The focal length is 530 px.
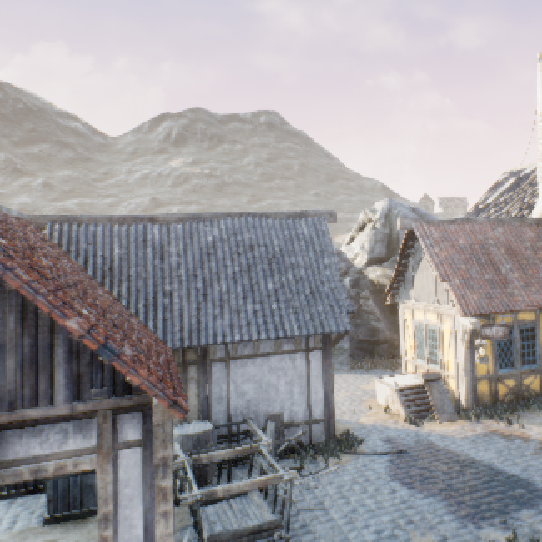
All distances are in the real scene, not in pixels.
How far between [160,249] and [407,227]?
25.4ft

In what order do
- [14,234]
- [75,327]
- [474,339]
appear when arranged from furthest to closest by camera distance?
1. [474,339]
2. [14,234]
3. [75,327]

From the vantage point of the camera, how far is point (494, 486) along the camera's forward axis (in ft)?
35.2

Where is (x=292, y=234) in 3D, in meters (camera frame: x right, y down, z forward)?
(0.69, -1.06, 14.92)

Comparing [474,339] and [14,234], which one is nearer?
[14,234]

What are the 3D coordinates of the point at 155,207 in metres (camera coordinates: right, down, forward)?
(-16.37, -9.78, 82.95)

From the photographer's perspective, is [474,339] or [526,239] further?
[526,239]

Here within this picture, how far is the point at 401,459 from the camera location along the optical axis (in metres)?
12.6

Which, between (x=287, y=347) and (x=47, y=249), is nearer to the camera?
(x=47, y=249)

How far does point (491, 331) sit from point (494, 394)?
6.67 ft

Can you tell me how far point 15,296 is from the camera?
7.25 metres

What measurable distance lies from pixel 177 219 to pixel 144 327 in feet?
12.6

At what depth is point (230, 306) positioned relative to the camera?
520 inches

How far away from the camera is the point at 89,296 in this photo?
31.4ft

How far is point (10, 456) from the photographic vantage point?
7.57 meters

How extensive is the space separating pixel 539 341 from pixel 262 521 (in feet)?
34.6

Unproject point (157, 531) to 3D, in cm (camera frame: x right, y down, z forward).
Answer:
(-142, 345, 796)

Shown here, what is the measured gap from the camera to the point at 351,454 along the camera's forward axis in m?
13.3

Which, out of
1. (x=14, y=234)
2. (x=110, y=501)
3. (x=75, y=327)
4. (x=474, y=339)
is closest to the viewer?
(x=75, y=327)

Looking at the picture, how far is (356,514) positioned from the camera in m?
10.3

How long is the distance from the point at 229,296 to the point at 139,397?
5955 mm

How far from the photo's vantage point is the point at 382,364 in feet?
73.8

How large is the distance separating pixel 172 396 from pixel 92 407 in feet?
3.61
